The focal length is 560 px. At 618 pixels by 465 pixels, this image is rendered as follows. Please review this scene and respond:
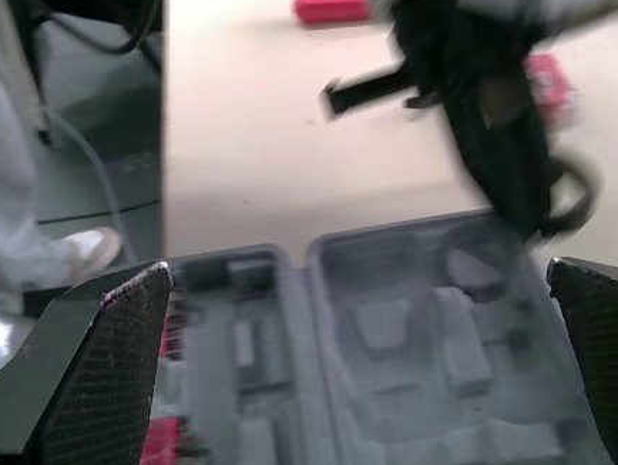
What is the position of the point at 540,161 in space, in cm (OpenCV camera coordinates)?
(10.1, -3.1, 24.1)

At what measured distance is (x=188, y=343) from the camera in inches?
11.68

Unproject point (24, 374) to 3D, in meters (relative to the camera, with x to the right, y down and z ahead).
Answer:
(-0.032, 0.016, 0.063)

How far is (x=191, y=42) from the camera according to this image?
0.477 metres

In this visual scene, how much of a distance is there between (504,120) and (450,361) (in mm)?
119

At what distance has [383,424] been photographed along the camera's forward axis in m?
0.263

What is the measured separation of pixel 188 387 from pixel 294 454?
65mm

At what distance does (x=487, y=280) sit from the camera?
30.0 cm

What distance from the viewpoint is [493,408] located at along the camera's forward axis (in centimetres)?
26.2

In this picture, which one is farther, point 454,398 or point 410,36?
point 454,398

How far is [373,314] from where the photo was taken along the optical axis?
0.978 ft

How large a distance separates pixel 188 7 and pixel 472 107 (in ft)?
1.190

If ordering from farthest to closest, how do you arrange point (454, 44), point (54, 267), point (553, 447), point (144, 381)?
point (54, 267) > point (553, 447) > point (454, 44) > point (144, 381)

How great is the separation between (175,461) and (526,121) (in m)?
0.212

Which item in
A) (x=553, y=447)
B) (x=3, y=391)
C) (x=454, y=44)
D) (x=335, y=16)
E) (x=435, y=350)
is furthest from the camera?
(x=335, y=16)

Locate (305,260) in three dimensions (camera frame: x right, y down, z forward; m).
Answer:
(-0.002, 0.016, 0.329)

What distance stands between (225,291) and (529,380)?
0.542 feet

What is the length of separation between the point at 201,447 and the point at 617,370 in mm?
221

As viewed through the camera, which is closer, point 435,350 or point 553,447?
point 553,447

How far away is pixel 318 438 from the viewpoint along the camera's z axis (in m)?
0.248

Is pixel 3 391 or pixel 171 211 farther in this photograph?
pixel 171 211

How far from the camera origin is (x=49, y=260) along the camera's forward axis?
1022mm

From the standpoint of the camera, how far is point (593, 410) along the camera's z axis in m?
0.089
